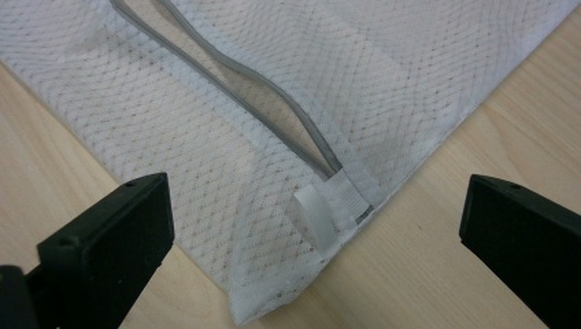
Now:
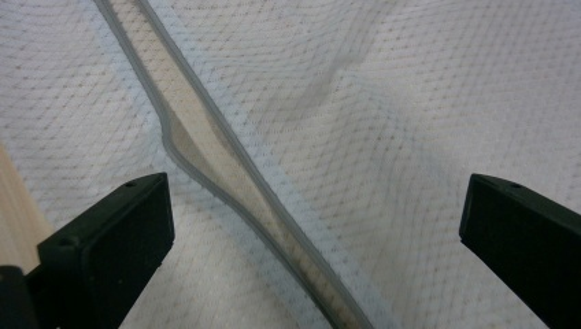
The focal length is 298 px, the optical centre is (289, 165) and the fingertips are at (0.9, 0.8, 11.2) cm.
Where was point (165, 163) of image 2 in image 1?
[115, 20]
